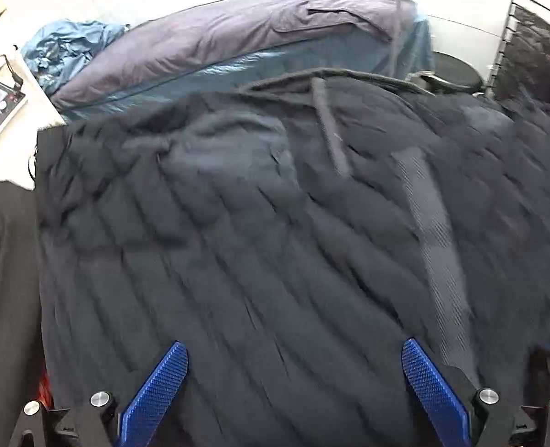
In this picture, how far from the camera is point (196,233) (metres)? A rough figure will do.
0.16 m
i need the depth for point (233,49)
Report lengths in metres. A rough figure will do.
0.75 m
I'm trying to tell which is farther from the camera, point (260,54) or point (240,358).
point (260,54)
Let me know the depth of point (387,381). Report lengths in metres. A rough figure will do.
0.09 m
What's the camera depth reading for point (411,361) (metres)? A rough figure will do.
0.09 m
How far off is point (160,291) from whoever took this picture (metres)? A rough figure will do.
0.14 m
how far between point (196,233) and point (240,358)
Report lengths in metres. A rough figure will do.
0.08 m
